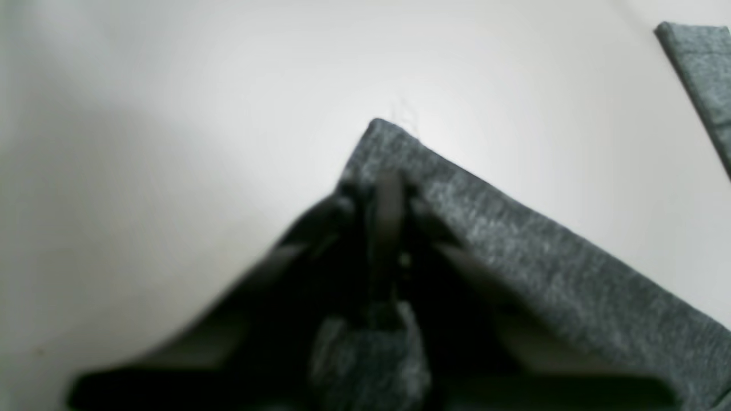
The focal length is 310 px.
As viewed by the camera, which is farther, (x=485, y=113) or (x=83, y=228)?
(x=485, y=113)

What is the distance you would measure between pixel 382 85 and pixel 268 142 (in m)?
0.047

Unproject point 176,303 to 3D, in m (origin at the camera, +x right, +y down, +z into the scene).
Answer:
(-0.056, 0.027, 0.089)

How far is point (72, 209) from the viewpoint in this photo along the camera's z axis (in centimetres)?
9.0

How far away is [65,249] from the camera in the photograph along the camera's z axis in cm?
8.8

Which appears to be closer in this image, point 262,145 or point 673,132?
point 262,145

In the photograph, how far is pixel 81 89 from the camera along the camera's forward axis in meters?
0.098

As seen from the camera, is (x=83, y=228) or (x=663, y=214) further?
(x=663, y=214)

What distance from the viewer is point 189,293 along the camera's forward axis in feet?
0.297

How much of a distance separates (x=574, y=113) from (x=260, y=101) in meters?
0.124

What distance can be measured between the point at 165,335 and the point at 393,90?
0.108 metres

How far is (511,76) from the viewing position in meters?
0.127

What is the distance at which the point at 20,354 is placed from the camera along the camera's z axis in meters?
0.080

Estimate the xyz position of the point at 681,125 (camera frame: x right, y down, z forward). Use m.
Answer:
(0.139, -0.037, 0.136)

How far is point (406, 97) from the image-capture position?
117 millimetres

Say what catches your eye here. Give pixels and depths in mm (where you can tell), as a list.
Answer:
- t-shirt [514, 228]
- shirt [699, 74]: 145 mm
- table [172, 142]: 99 mm

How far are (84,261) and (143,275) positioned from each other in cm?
1.7

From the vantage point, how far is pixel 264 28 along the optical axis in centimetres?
11.3
